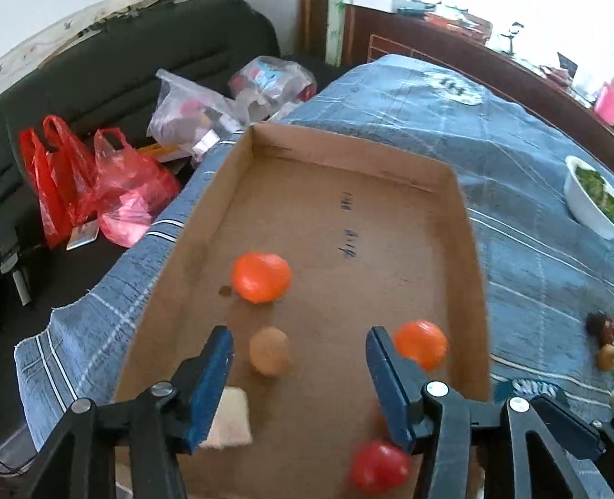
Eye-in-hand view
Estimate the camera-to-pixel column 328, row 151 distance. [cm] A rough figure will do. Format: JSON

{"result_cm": 27}

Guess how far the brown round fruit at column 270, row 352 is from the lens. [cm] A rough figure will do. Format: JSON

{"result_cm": 16}

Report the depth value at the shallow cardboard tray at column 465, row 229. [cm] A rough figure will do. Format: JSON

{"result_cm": 22}

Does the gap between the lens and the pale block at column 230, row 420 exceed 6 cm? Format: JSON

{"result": true}

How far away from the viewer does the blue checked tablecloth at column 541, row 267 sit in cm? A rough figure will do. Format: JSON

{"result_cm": 23}

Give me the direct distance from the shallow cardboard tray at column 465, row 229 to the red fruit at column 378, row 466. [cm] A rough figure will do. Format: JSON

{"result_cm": 19}

